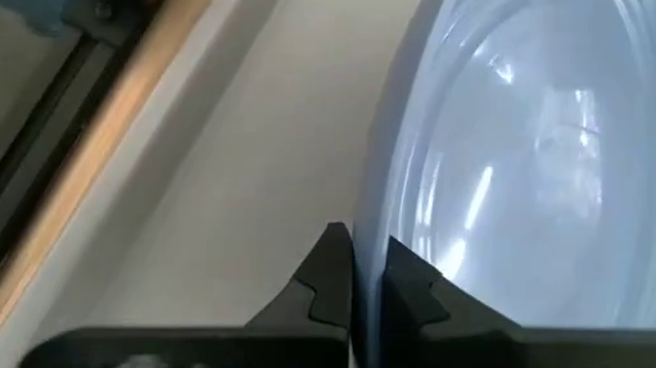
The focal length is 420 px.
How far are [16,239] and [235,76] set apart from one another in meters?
0.108

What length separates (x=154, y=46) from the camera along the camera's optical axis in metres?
0.154

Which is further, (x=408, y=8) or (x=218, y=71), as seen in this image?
(x=408, y=8)

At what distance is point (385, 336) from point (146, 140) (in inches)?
5.01

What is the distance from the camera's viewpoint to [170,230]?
0.557 ft

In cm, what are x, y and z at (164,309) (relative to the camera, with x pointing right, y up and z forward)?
(-6.7, -5.2, 16.6)

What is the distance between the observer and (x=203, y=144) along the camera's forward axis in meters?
0.178

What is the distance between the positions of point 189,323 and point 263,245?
45mm

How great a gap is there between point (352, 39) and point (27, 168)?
6.18 inches

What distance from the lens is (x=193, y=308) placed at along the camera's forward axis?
0.559 feet

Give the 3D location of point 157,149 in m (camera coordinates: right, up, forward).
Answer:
(-0.071, 0.014, 0.165)

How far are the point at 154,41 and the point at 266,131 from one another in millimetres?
61

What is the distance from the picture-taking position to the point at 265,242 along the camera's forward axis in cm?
18.5

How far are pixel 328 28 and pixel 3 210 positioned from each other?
16.1 cm

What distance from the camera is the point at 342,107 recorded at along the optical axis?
0.207 meters

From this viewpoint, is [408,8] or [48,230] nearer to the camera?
[48,230]

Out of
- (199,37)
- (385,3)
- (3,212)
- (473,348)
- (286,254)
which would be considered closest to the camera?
(473,348)

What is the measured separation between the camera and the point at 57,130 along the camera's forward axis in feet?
0.472

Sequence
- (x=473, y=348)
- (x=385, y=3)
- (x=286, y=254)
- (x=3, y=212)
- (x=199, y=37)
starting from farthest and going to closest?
(x=385, y=3) > (x=286, y=254) > (x=199, y=37) > (x=3, y=212) > (x=473, y=348)

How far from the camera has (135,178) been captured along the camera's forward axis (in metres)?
0.161

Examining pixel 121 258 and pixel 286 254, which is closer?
pixel 121 258

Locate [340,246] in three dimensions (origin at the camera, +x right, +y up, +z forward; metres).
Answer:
(0.003, -0.014, 0.093)

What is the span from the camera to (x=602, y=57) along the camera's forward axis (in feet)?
0.535
